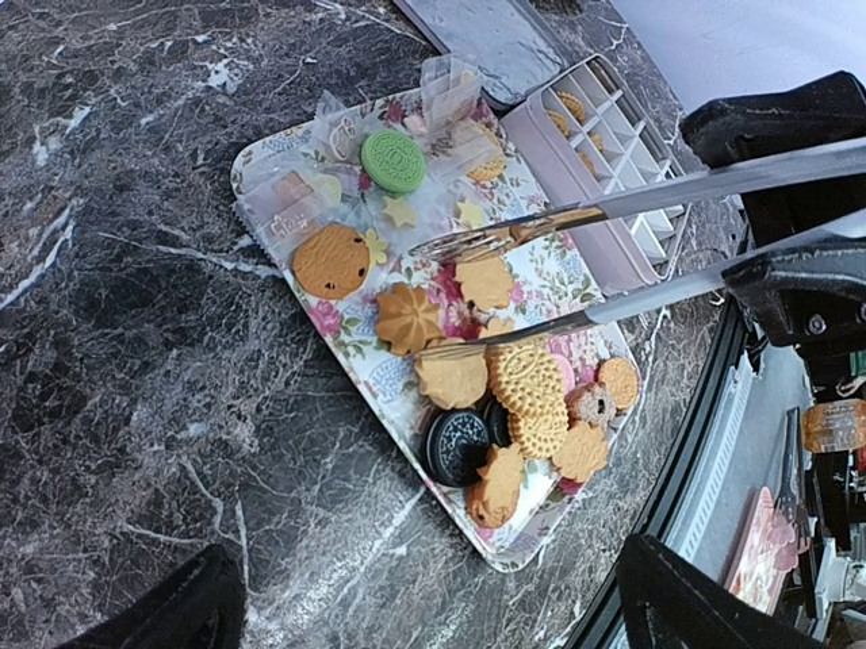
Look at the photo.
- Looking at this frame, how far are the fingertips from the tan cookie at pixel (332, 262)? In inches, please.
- 7.0 inches, roughly.
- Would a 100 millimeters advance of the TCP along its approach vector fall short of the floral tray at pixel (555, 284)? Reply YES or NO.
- YES
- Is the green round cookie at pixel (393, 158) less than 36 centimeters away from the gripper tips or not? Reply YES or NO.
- YES
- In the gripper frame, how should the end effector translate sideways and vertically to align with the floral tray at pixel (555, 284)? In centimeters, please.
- It's 9.9 centimeters right and 2.4 centimeters down in the gripper's frame.
